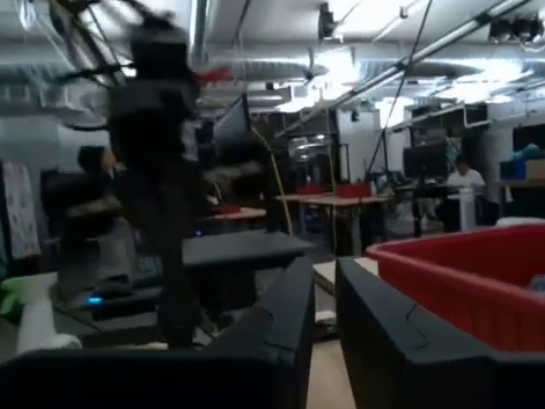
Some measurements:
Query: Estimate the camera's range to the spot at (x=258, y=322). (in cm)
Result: 6.8 cm
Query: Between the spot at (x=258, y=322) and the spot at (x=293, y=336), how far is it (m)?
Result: 0.007 m
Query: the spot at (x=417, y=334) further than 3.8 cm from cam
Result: Yep
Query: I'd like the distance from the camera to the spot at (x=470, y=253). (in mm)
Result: 737 mm
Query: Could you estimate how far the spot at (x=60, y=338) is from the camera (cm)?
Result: 66.6 cm
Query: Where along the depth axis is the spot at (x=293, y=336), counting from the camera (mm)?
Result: 63 mm
